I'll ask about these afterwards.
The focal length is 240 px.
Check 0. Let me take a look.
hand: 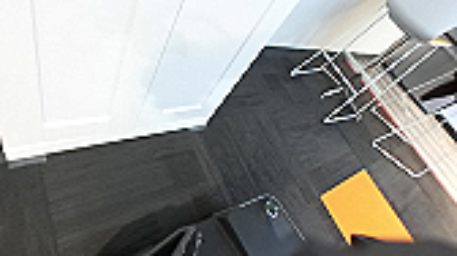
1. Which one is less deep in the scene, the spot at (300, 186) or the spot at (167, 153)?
the spot at (167, 153)
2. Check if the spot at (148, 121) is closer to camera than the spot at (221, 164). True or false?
true
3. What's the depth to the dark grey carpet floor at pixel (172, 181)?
105.1 centimeters
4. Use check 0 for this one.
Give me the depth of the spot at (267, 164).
135.7 centimeters
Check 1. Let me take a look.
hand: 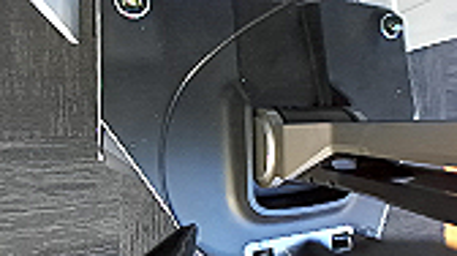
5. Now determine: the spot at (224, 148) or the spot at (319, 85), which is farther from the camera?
the spot at (319, 85)
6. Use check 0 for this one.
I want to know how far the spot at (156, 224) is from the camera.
92.5 centimeters
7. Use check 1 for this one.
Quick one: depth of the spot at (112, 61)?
37.8 centimeters
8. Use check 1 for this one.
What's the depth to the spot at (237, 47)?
47.7 centimeters
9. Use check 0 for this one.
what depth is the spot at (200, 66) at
85.4 centimeters
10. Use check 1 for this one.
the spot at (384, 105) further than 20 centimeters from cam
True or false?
true
